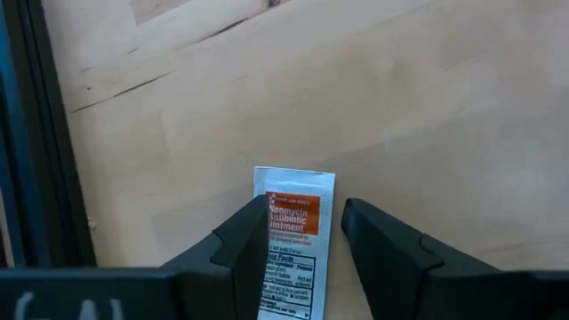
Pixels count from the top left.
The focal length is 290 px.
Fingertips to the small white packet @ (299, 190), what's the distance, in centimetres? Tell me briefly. Distance from the claw tips to the small white packet @ (299, 190) is estimated at 1.1 centimetres.
